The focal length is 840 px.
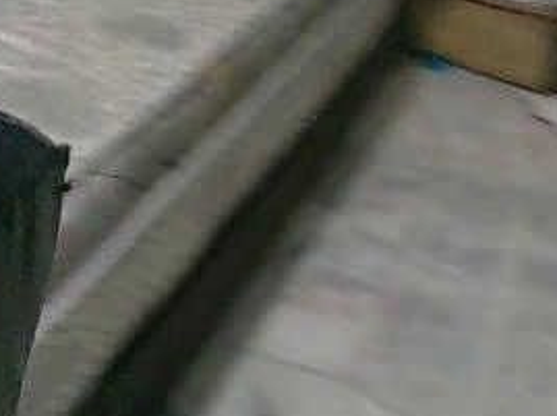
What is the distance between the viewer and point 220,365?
1034mm

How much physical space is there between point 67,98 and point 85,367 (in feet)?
0.742

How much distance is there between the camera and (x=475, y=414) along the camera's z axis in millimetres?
1029

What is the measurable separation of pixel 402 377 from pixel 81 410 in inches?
17.54

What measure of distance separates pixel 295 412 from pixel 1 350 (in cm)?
94.6

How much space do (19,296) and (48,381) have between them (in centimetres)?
59.6

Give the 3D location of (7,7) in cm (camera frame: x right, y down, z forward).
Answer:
(-26.7, -19.8, 81.3)

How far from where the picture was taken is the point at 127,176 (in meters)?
0.680

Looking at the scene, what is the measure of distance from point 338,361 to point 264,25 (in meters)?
0.435

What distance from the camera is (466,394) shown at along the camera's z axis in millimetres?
1049

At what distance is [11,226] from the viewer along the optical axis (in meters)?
0.083

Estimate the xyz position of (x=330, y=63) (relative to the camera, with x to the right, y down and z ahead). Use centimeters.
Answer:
(6.6, -18.5, 106.5)

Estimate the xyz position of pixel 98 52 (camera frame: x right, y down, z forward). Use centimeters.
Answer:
(-16.8, -14.5, 77.6)

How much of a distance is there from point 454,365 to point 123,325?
0.492 metres

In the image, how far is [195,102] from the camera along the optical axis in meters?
0.766

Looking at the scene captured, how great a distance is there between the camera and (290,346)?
107.3 centimetres

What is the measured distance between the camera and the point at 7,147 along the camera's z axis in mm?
89

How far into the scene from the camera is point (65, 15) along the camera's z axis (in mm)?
817
